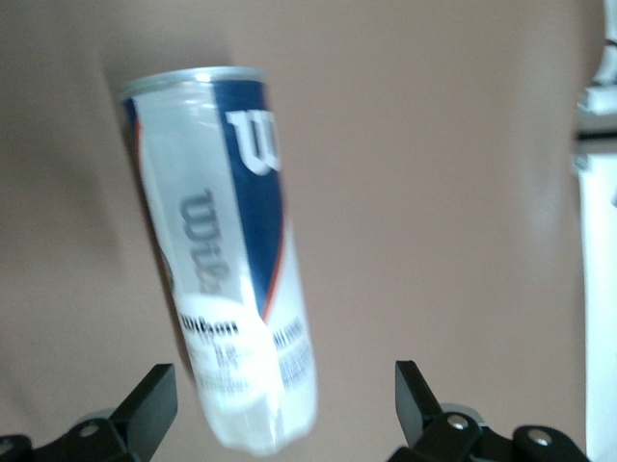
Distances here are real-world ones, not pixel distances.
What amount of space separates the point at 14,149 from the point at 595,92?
49.1 centimetres

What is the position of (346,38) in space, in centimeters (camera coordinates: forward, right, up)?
(26.7, 2.6, 14.0)

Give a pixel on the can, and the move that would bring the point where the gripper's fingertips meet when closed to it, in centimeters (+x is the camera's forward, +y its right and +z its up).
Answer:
(227,270), offset (3.9, -3.5, 3.9)

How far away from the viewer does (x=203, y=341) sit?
21.5 cm

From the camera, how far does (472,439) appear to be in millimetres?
97

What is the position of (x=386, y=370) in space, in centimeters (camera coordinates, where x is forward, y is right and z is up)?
(33.2, 6.7, -12.3)

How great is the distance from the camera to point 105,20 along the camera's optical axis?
20.8 centimetres

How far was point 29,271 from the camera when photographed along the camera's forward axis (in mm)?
213

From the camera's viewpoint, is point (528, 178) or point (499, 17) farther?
point (528, 178)

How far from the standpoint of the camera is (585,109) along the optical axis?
37.8 centimetres

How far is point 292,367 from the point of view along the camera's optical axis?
239mm

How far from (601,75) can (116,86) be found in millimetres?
451

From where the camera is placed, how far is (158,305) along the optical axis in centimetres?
24.5

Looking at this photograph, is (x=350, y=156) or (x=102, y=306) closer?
(x=102, y=306)

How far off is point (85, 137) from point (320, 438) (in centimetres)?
28.7

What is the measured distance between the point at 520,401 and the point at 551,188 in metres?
0.241

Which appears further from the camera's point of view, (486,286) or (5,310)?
(486,286)

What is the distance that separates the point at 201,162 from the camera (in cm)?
18.7
